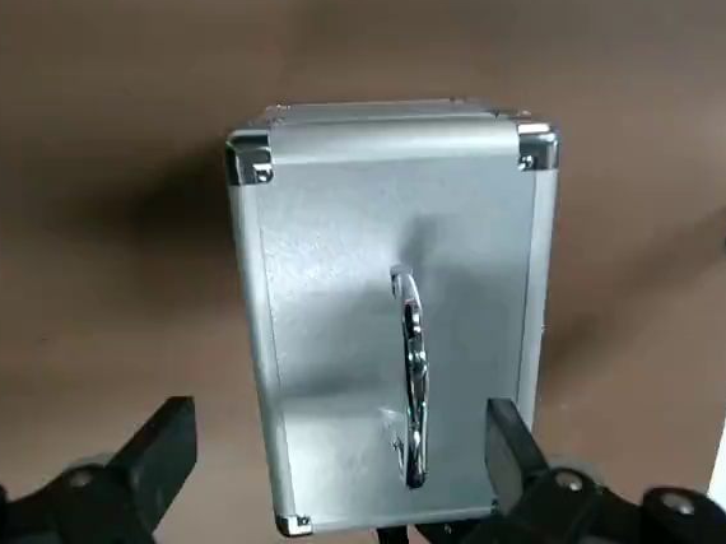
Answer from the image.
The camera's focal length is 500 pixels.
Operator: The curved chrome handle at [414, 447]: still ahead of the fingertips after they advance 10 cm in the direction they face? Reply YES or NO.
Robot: NO
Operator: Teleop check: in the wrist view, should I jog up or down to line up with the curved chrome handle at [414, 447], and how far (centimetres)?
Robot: Go 5.6 cm down.
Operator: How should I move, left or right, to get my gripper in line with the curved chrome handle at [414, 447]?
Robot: Right.
